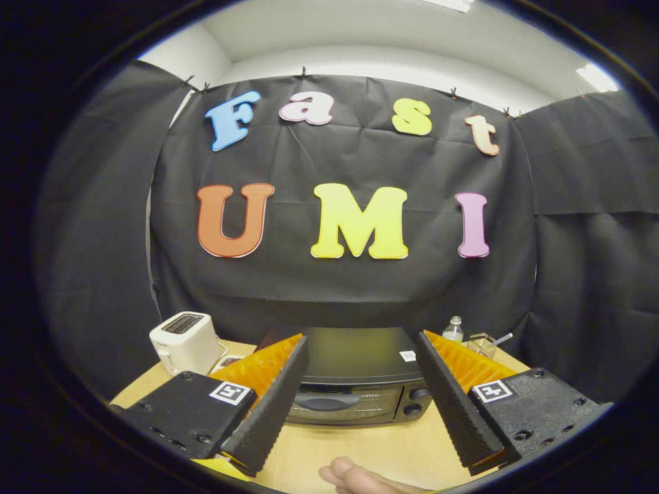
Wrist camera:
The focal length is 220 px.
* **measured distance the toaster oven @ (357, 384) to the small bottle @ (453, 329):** 13 in
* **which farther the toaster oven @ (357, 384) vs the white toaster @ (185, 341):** the white toaster
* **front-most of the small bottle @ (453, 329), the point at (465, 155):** the small bottle @ (453, 329)
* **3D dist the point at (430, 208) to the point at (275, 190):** 23 in
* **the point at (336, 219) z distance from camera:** 30 in
